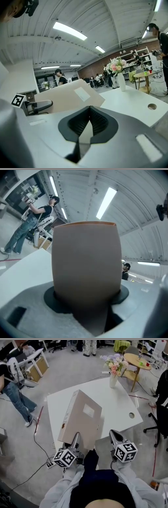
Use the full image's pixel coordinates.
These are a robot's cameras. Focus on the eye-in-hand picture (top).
How far away does the table seen at (133, 102) sit from the point where this was shot? (Unit: m) Round it. Tell me briefly.

0.24 meters, roughly.

Going by depth from the camera, is the point at (76, 68) the nearer one relative to the binder seen at (67, 95)? (Y/N)

N.

Estimate the camera's range to the point at (63, 68). (Unit: m) Round it. Tell me briefly.

Roughly 4.42 meters from the viewpoint.

the depth at the point at (103, 50)? (Unit: m) Round it. Tell me briefly.

Its depth is about 2.68 meters.

Which object has the greater depth, the point at (51, 109) or the point at (111, 106)? Tell me briefly.

The point at (111, 106), I'd say.

please estimate depth for the point at (59, 58)
(Unit: m) Round it. Tell me briefly.

It's 2.93 meters away.

Tell me the distance between the table seen at (133, 102) and the binder seen at (67, 95). (Unit: m) Round it. Tell me briefly.

I'd say 0.43 meters.

At what distance from the camera does the point at (51, 95) appear? (Unit: m) Round it. Tell me briefly.

It's 0.22 meters away.

